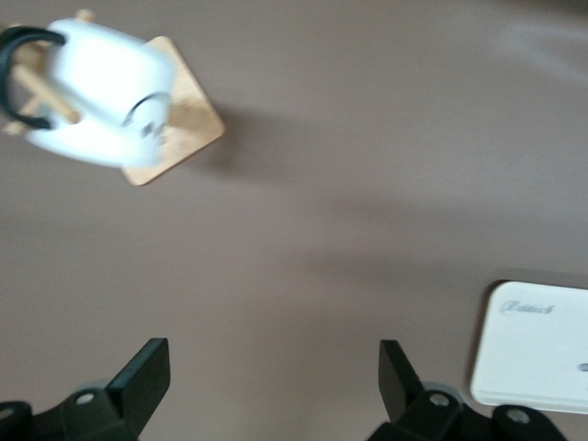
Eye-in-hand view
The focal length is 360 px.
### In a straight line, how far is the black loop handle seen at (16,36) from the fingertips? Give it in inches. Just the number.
10.0

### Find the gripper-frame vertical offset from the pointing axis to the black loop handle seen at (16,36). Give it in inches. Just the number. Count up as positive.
6.9

